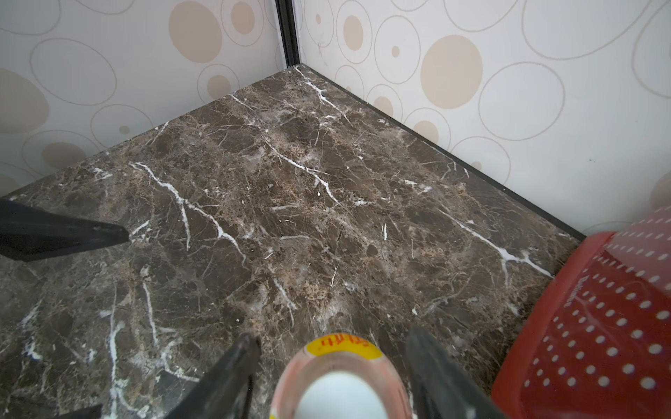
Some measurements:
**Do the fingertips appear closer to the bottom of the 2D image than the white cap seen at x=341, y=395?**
No.

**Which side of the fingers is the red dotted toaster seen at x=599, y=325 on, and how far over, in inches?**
Maybe 8 in right.

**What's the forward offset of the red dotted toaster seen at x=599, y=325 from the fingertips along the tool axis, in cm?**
6 cm from the fingertips.

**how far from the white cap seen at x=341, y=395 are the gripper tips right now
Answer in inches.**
About 1 in straight-line.

